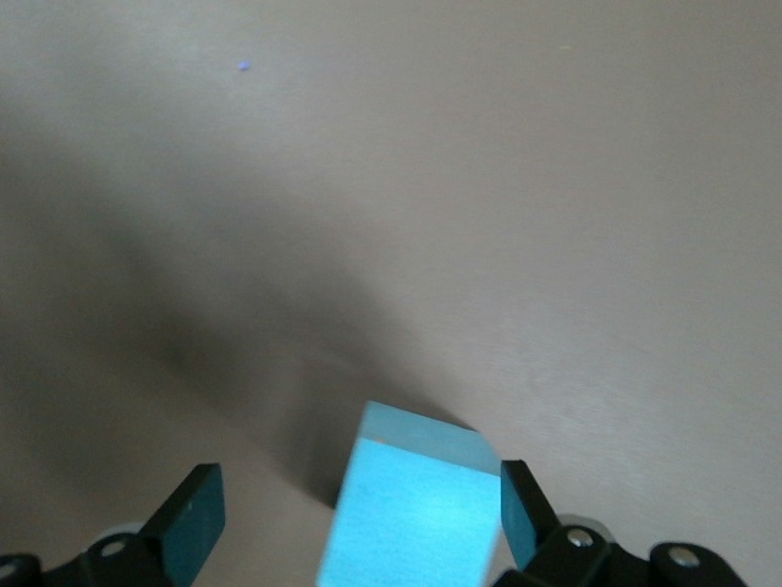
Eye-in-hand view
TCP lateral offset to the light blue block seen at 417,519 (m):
right: 0.019
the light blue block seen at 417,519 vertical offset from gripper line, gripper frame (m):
down: 0.024
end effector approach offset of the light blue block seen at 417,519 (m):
0.008
